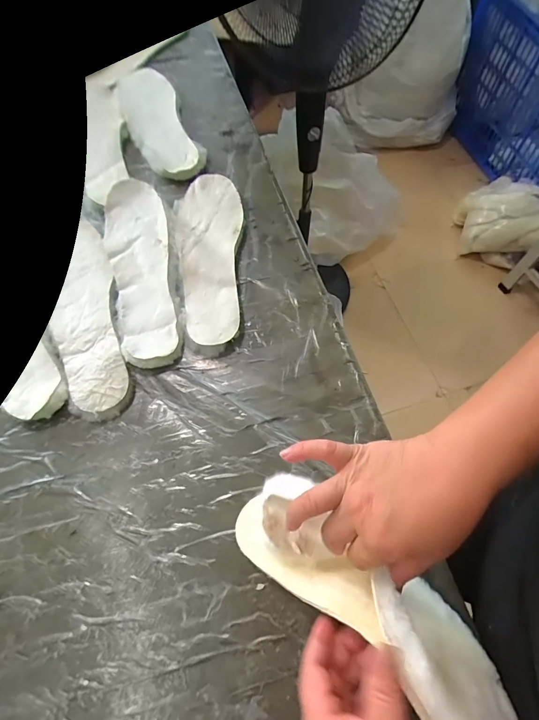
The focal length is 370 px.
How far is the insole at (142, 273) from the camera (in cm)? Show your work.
Edge pixels: (128, 179), (151, 369)
Physical span ≈ 24.6 cm
Span in pixels = √((151 - 128)² + (369 - 179)²) = 191 px
Distance = focal length × physical span / span in pixels = 370 × 24.6 / 191 = 47.7 cm
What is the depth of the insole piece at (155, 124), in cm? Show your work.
Edge pixels: (131, 72), (187, 180)
Physical span ≈ 19.2 cm
Span in pixels = √((187 - 131)² + (180 - 72)²) = 122 px
Distance = focal length × physical span / span in pixels = 370 × 19.2 / 122 = 58.2 cm
